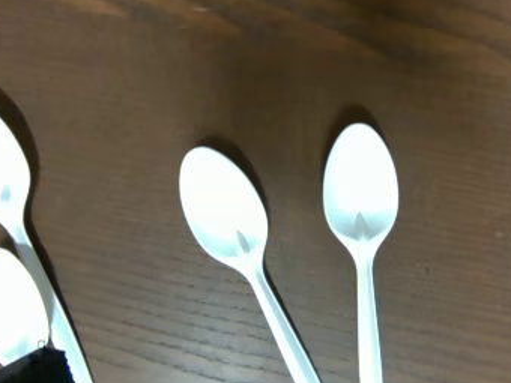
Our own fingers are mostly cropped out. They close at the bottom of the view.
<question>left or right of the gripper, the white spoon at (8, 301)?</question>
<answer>left</answer>
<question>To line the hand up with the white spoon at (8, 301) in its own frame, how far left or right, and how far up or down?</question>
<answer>Left by 14.1cm, then down by 7.7cm</answer>
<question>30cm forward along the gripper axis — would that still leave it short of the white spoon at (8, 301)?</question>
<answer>Nope</answer>
